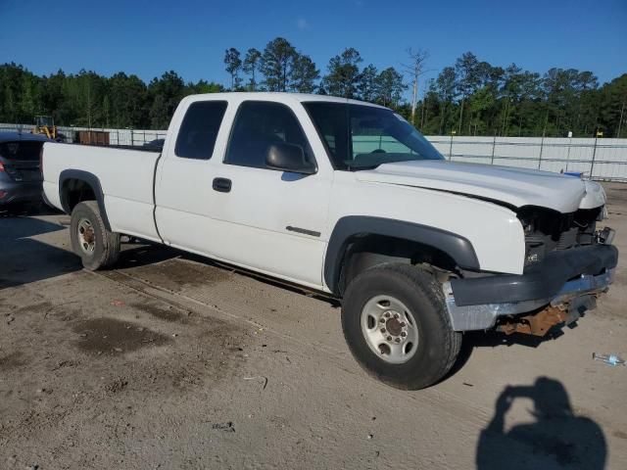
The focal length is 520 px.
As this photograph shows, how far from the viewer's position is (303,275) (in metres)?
4.13

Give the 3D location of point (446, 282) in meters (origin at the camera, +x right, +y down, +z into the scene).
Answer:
(0.86, 0.31, 3.37)

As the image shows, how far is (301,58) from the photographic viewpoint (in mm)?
55531

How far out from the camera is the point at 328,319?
4980 mm

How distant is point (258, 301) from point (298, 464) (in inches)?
108

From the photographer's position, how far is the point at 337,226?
3.76 meters

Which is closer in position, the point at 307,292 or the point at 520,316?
the point at 520,316

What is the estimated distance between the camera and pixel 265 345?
432cm

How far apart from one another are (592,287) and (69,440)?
355cm

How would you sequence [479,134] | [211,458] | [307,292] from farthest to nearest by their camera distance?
[479,134] → [307,292] → [211,458]

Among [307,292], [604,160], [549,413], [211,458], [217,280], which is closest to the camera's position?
[211,458]

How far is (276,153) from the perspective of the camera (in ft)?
12.5

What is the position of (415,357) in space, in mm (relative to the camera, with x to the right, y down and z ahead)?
(677, 814, 3432)

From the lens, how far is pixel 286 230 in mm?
4133

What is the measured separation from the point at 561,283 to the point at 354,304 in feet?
4.47

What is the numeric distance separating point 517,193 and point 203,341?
8.94 ft

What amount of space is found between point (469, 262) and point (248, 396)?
66.8 inches

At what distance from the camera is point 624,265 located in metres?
7.37

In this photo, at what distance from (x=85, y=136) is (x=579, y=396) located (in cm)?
4543

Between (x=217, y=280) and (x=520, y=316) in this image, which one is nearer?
(x=520, y=316)

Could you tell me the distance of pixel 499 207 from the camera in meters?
3.06

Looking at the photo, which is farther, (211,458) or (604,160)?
(604,160)

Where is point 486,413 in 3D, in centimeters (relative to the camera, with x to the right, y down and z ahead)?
(113, 117, 338)
